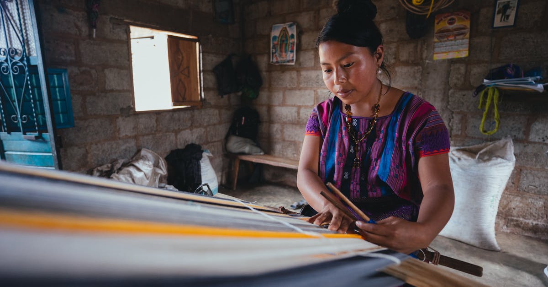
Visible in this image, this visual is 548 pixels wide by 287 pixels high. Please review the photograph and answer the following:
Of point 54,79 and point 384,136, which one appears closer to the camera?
point 384,136

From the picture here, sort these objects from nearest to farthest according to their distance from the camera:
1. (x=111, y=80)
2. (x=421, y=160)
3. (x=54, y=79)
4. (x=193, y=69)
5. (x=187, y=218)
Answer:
(x=187, y=218) → (x=421, y=160) → (x=54, y=79) → (x=111, y=80) → (x=193, y=69)

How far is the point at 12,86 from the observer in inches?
86.0

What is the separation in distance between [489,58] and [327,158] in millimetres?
2387

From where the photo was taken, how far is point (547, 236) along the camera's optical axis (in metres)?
2.60

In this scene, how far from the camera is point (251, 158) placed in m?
4.09

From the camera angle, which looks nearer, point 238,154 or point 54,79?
point 54,79

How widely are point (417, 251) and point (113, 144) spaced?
294 cm

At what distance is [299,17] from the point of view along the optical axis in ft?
12.3

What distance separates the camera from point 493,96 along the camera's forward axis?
252 centimetres

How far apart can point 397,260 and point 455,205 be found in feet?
8.11

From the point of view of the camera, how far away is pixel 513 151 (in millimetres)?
2402

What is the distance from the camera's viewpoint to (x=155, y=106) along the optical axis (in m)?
3.61

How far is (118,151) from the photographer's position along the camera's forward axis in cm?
299

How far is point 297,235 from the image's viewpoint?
0.61 m

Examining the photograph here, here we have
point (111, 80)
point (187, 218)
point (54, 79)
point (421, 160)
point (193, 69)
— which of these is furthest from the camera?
point (193, 69)

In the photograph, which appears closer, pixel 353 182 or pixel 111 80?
pixel 353 182

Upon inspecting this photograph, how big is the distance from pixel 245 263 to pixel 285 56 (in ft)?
12.6

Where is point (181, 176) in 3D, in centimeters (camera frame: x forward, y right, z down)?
(348, -115, 42)

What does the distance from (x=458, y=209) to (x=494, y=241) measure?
40cm

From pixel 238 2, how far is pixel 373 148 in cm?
377

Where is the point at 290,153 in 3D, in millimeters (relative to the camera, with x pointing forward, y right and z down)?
(4172, 249, 144)

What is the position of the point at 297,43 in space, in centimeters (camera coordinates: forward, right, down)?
(382, 33, -136)
